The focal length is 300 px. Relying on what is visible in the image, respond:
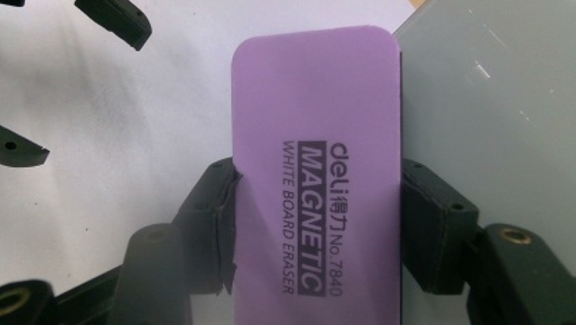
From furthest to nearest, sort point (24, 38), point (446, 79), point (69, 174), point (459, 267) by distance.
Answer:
point (24, 38) → point (69, 174) → point (446, 79) → point (459, 267)

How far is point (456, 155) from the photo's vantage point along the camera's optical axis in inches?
3.52

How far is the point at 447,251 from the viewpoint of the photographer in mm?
67

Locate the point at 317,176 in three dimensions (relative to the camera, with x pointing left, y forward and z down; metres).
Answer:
(-0.008, 0.078, 0.004)

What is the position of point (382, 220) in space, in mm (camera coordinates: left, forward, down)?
(-24, 76, 15)

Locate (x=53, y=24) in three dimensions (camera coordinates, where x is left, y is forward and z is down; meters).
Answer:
(0.188, 0.238, -0.111)

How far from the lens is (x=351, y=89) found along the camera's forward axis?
0.08 m

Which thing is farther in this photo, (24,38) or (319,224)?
(24,38)

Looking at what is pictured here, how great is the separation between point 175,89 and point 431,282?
0.739 feet

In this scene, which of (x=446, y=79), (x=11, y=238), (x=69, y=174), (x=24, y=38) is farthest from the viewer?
(x=24, y=38)

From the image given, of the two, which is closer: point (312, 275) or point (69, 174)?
point (312, 275)

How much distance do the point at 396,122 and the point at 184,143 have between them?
17.6 cm

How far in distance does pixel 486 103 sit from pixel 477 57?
14 millimetres

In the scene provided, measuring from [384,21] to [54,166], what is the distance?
350mm

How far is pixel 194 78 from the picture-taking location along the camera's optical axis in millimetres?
248

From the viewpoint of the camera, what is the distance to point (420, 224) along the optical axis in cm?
7.3

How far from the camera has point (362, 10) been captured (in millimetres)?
352

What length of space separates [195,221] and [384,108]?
52 mm

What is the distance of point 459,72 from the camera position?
89 millimetres

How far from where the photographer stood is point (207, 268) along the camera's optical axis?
70 mm

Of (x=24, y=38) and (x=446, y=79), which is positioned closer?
(x=446, y=79)

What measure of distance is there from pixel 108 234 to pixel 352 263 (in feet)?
0.52

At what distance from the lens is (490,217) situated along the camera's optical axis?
0.09 metres
